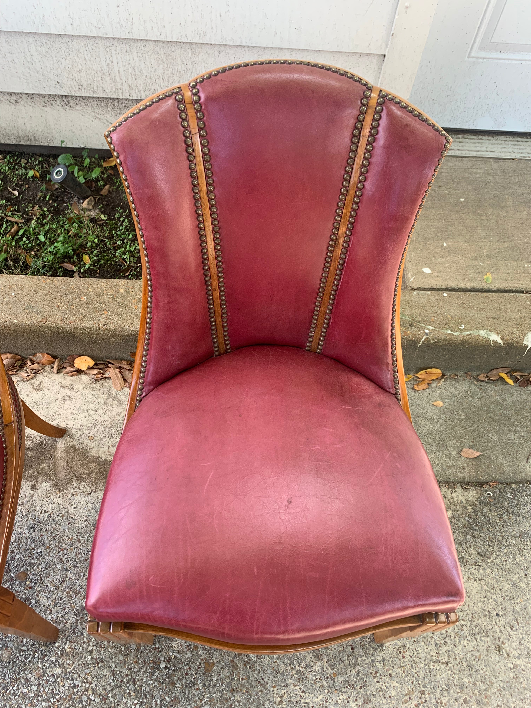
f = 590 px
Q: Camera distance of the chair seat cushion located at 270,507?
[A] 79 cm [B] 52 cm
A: [A] 79 cm
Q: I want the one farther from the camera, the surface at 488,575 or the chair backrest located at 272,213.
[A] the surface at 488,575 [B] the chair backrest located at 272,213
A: [A] the surface at 488,575
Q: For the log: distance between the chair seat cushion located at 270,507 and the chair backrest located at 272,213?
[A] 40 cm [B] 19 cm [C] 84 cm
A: [A] 40 cm
